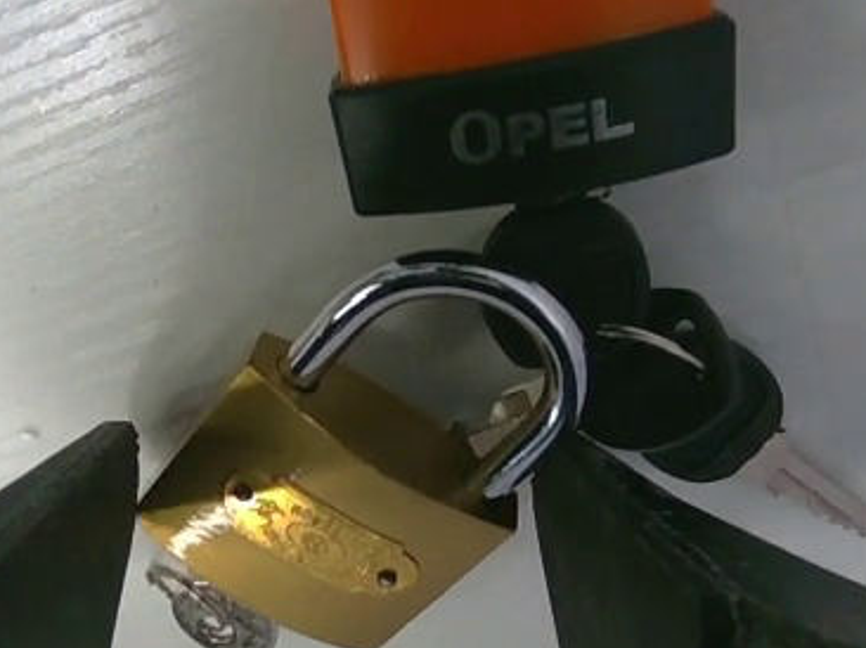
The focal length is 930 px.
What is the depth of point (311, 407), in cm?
13.1
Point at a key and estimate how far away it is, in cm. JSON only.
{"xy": [744, 445], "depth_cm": 14.1}
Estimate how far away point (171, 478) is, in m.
0.14
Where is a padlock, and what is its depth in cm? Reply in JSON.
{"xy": [318, 500], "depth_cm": 13.3}
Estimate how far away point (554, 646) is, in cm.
17.5
